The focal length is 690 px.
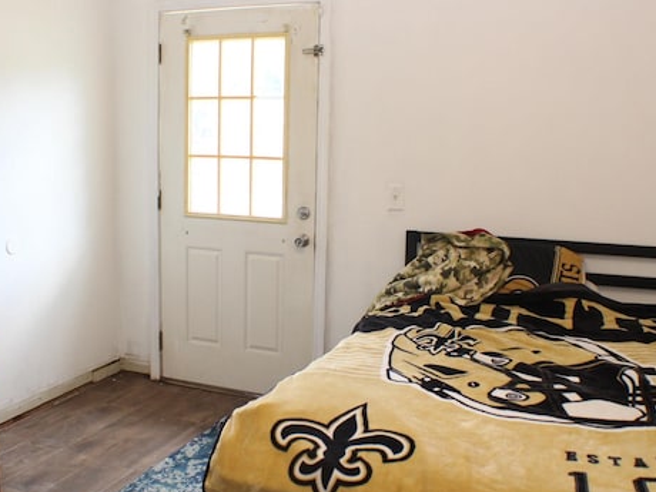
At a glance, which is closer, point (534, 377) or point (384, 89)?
point (534, 377)

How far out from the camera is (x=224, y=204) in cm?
368

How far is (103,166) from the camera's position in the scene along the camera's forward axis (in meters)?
3.83

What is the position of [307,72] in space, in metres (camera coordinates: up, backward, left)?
(0.88, -3.46, 0.11)

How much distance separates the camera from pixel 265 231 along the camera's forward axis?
3.62 m

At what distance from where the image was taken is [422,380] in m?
2.01

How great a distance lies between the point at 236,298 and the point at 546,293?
1.64 m

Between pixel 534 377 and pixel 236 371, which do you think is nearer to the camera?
pixel 534 377

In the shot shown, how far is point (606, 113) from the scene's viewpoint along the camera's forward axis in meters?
3.10

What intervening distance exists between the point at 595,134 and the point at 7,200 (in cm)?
272

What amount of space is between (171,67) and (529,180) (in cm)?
195

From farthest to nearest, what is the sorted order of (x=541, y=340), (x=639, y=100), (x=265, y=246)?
(x=265, y=246) → (x=639, y=100) → (x=541, y=340)

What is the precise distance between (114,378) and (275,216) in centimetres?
138

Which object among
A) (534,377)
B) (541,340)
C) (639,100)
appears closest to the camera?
(534,377)

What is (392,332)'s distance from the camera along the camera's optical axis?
2507mm

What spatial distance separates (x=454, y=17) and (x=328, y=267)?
135cm

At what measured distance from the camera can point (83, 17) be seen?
361 cm

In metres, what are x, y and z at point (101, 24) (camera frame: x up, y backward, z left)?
(1.24, -3.75, 1.26)

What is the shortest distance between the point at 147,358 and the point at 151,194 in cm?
97

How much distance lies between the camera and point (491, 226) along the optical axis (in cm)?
330

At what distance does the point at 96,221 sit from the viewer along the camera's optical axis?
12.5 feet

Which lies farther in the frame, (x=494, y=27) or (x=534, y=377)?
(x=494, y=27)

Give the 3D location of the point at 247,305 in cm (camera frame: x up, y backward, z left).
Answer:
(-33, -371, 44)
